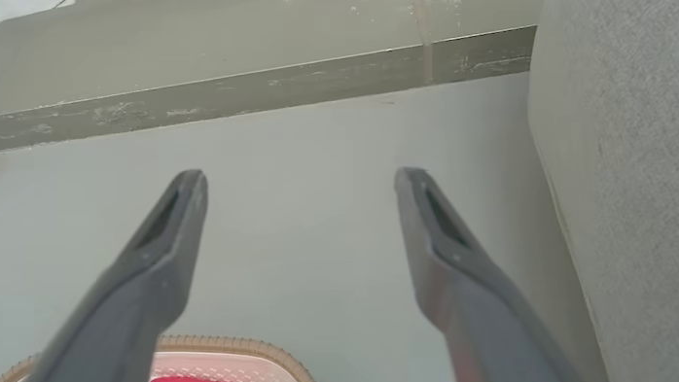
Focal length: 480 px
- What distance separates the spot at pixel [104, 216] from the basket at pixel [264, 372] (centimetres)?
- Close to 35.0 centimetres.
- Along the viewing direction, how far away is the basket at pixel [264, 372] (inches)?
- About 13.8 inches from the camera.
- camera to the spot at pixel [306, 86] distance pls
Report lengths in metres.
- It's roughly 0.591 metres from the lens.
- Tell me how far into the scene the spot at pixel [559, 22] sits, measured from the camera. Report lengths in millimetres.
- About 331 millimetres.
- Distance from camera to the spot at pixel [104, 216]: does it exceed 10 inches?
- yes
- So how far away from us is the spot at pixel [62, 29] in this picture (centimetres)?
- It's roughly 70.5 centimetres from the lens.
